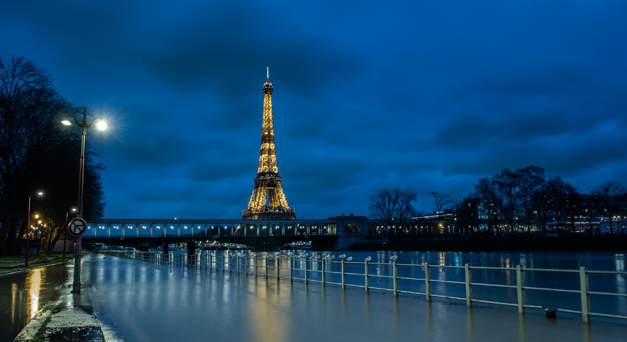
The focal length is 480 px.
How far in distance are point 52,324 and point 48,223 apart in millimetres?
69287

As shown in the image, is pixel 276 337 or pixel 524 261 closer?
pixel 276 337

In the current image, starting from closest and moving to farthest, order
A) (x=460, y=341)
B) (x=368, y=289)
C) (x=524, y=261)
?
1. (x=460, y=341)
2. (x=368, y=289)
3. (x=524, y=261)

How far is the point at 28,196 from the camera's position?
4597 cm

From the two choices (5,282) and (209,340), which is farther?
(5,282)

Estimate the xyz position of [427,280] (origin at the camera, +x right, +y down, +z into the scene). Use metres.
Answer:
(3.37, 3.23, 14.36)

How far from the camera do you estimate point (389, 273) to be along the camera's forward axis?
35.9m

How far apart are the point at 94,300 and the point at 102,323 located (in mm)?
5349

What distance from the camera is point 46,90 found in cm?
4281

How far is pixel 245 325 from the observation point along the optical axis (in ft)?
34.2

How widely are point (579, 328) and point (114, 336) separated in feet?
29.7

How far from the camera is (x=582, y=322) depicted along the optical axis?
10453 millimetres

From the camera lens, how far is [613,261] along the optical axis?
44.3 meters

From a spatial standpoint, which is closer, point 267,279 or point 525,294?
point 525,294

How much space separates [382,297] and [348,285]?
3.10 metres

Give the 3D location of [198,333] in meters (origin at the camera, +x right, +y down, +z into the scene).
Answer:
(-2.27, 3.20, 9.55)

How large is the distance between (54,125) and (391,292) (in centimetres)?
3733

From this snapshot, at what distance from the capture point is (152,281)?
23141mm

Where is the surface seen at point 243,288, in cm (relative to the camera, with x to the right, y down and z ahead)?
(-275, 460, 1895)

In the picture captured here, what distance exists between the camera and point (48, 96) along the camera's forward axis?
4300cm

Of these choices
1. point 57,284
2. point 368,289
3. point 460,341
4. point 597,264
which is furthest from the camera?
point 597,264

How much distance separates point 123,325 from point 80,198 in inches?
393

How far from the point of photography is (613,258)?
49250 mm
